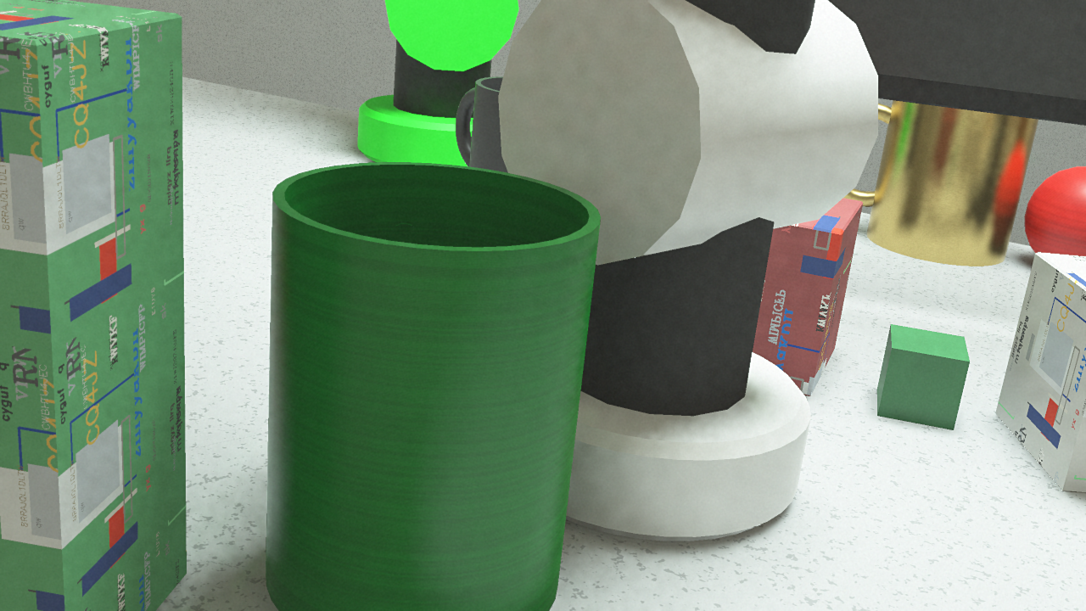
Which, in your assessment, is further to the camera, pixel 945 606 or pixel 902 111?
pixel 902 111

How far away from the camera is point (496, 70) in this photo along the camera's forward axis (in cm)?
354.7

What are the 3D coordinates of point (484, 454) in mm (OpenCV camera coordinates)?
(-14, 36, 285)

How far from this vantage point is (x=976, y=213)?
696 millimetres

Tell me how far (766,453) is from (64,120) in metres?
0.230

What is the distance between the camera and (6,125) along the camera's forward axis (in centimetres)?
22.5

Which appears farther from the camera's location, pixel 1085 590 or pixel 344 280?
pixel 1085 590

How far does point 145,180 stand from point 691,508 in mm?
190

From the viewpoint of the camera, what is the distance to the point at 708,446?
36.0cm

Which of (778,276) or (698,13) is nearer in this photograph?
(698,13)

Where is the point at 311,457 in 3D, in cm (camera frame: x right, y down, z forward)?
(-5.8, 3.8, 29.1)

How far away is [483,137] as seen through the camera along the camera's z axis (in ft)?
2.240

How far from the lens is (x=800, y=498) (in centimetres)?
40.6

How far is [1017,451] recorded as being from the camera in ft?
1.512

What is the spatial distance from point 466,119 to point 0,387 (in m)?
0.525

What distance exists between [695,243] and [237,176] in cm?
46.1

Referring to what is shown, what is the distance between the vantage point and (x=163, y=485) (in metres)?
0.304
